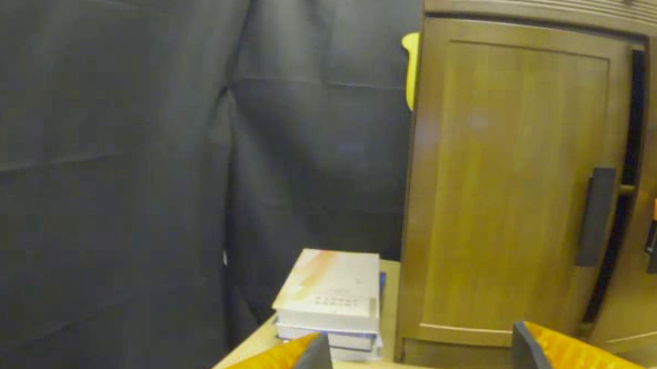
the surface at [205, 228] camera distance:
92.8 centimeters
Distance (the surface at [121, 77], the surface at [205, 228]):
48.7 centimeters
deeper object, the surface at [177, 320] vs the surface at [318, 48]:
The surface at [318, 48]
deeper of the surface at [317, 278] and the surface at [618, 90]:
The surface at [317, 278]
